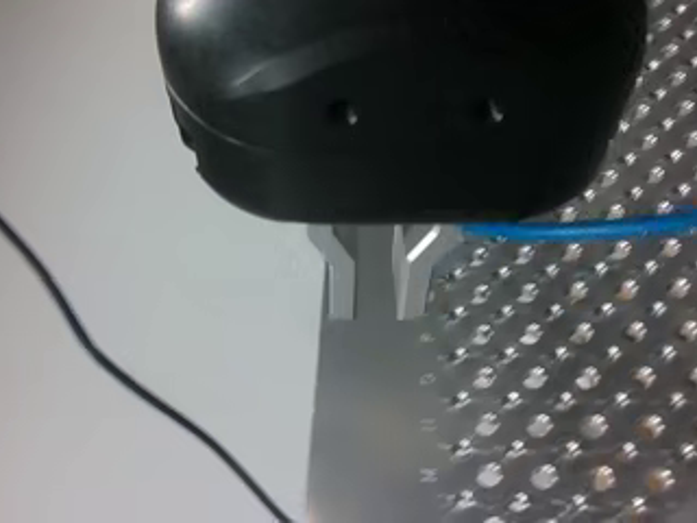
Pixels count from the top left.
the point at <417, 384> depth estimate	28.1 cm.
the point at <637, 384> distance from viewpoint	26.4 cm.
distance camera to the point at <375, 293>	30.8 cm.
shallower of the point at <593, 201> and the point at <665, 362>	The point at <665, 362>.
